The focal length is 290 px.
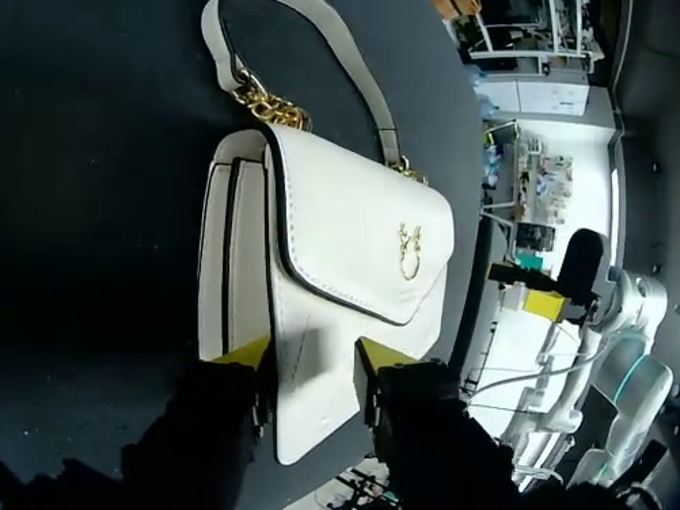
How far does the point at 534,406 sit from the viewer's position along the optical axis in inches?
56.68

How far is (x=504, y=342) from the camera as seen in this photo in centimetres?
401.4

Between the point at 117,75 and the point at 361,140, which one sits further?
the point at 361,140

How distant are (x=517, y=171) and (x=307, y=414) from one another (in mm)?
4990

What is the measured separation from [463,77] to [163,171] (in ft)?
1.868

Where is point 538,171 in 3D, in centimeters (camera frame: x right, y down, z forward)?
(353.1, -138.7, 402.5)

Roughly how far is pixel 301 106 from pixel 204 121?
63 mm

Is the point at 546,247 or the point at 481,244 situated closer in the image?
the point at 481,244

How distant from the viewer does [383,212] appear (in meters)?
0.130

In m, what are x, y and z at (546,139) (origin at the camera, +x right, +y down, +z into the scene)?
(3.757, -1.974, 3.849)

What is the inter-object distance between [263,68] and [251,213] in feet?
0.260

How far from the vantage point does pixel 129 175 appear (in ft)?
0.275

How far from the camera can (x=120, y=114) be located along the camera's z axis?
74 millimetres

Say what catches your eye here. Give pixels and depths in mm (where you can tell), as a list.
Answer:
- short gold chain [268,105]
- white strap [333,46]: 154 mm
- gold clasp [409,251]: 148 mm

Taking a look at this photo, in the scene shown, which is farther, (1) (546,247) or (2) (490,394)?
(1) (546,247)

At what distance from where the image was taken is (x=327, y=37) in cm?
14.7

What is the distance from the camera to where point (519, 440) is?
115.6 cm

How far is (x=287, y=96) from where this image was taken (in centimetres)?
13.8
